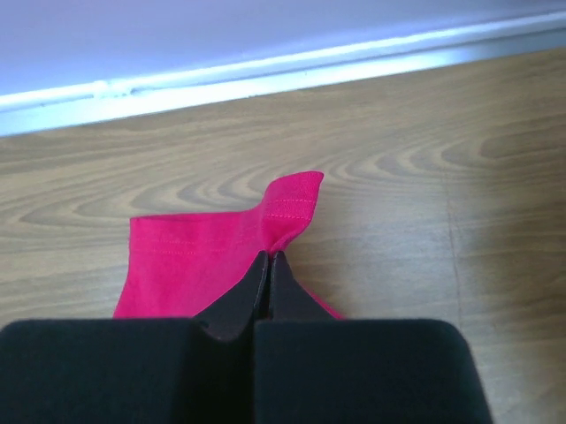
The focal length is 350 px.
closer to camera (the spot at pixel (415, 353) vs the spot at pixel (222, 155)): spot at pixel (415, 353)
range to the spot at pixel (522, 14) (inches): 8.7
depth to the spot at pixel (225, 56) (inches): 9.4
sensor-to-spot at pixel (84, 275) distance (inches): 9.8
depth to the spot at pixel (217, 193) (inches): 9.5
measured depth of the spot at pixel (544, 245) (inches): 8.4
Distance (the spot at pixel (222, 155), the spot at pixel (544, 245)) (inches): 8.5
